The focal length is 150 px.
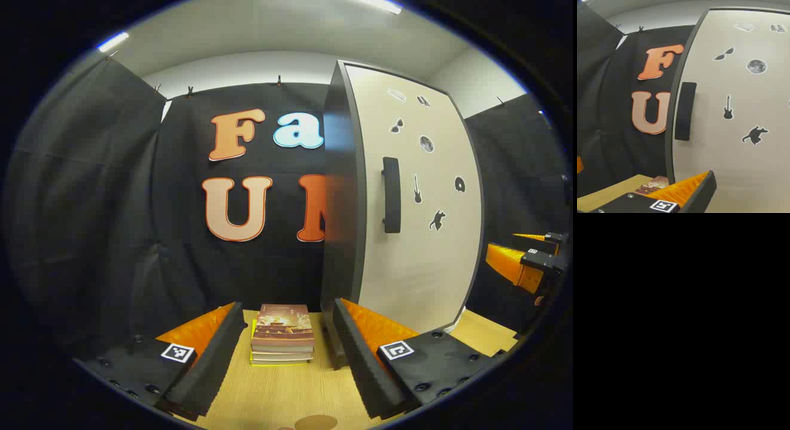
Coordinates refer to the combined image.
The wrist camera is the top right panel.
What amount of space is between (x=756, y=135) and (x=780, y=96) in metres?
0.108

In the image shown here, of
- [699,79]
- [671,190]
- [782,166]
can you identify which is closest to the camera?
[671,190]

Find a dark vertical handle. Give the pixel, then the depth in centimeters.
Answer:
(685,111), 35.0 centimeters

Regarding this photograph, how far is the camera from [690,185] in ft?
0.397

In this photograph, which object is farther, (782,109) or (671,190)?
(782,109)

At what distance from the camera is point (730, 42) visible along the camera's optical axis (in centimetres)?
33.8

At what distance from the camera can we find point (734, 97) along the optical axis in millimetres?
314

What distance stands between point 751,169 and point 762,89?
204 mm

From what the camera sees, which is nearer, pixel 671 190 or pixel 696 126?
pixel 671 190

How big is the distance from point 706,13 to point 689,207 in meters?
0.518

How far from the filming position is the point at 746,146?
291 mm

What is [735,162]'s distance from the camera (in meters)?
0.298

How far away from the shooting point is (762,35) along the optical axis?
30.7cm

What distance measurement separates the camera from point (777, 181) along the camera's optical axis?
9.85 inches

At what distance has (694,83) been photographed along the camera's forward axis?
0.353 m

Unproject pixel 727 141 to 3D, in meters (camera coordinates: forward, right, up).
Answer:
(0.310, 0.094, -0.085)

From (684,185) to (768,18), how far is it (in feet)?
1.516

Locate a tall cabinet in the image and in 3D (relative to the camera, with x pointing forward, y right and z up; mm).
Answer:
(756,127), at (286, 152, -49)

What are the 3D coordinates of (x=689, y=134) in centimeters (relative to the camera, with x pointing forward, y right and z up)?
(34.8, 1.3, -7.3)
